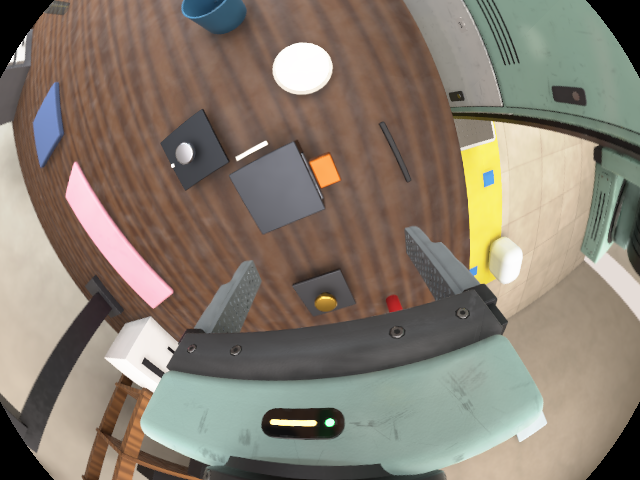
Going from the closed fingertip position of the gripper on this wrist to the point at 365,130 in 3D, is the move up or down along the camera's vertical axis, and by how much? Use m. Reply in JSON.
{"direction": "up", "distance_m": 0.211}

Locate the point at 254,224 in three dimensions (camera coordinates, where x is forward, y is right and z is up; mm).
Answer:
(445, -139, 33)

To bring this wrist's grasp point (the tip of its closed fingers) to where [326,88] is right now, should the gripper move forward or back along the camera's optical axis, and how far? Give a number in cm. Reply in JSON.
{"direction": "forward", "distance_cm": 16.3}

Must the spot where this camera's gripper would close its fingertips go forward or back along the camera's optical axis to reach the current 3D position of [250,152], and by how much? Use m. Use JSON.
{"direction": "forward", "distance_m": 0.130}

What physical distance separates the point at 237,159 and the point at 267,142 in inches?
2.03

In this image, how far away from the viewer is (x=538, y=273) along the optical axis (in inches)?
59.80

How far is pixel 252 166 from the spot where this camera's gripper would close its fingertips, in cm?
23.0

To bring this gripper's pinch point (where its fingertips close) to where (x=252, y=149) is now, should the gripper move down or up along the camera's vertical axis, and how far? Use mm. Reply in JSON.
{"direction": "up", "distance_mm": 141}

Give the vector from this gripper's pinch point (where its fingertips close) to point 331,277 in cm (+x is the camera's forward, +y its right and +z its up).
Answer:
(32.5, 1.9, -7.2)

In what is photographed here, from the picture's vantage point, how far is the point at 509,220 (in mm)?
1215

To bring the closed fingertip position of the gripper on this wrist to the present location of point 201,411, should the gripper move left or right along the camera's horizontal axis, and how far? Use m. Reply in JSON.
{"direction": "left", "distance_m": 0.038}

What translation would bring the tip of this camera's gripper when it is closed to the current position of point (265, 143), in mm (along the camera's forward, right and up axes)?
(124, -83, 148)

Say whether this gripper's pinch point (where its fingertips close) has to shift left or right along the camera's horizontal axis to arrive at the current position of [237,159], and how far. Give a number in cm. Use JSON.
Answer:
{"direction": "left", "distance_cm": 12.7}

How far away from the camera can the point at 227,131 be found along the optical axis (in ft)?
1.141

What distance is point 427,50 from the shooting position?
262 millimetres

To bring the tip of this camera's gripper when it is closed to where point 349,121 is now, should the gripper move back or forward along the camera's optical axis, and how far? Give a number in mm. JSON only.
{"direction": "forward", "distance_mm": 193}

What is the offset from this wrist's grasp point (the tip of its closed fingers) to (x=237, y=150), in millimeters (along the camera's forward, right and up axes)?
(215, -164, 183)

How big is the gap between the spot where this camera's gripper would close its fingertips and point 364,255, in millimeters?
347
